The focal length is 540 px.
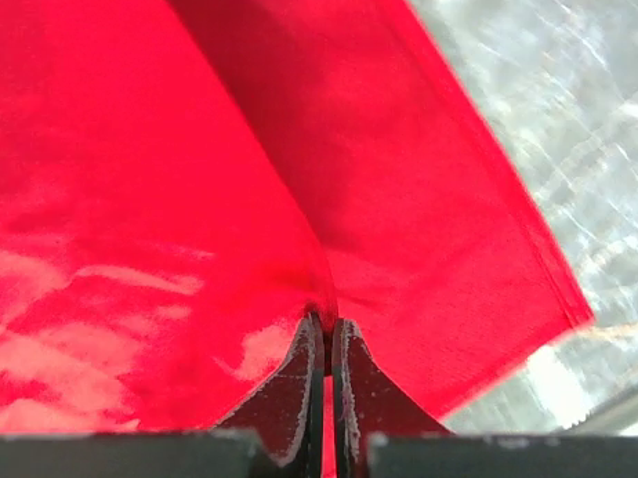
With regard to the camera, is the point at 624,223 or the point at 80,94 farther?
the point at 624,223

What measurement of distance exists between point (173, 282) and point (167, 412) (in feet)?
0.210

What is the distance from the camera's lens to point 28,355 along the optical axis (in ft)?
0.746

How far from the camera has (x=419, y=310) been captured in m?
0.226

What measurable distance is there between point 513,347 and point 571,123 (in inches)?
3.87

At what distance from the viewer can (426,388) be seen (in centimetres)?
24.1

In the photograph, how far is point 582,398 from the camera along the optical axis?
0.814 feet

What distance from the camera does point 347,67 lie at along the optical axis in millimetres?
189

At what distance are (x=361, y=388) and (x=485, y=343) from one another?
156 millimetres

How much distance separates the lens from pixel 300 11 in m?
0.181

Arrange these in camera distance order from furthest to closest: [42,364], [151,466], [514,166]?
[42,364]
[514,166]
[151,466]

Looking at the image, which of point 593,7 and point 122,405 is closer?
point 593,7

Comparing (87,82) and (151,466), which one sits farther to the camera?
(87,82)

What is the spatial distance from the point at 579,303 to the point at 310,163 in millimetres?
131

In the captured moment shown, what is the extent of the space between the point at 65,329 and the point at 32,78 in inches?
3.90

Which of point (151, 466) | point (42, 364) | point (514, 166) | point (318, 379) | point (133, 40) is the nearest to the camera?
point (151, 466)

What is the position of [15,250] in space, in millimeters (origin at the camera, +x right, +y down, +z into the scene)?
(-116, 5, 210)

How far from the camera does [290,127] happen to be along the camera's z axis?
0.642 ft

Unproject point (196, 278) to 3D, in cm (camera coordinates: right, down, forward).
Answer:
(-4.8, 1.6, 21.3)

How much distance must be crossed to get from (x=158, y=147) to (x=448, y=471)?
0.599 ft

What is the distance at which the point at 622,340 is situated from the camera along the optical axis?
9.34 inches

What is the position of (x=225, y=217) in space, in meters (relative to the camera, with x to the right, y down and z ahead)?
(-0.035, -0.008, 0.205)

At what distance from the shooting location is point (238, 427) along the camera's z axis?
7.6 cm
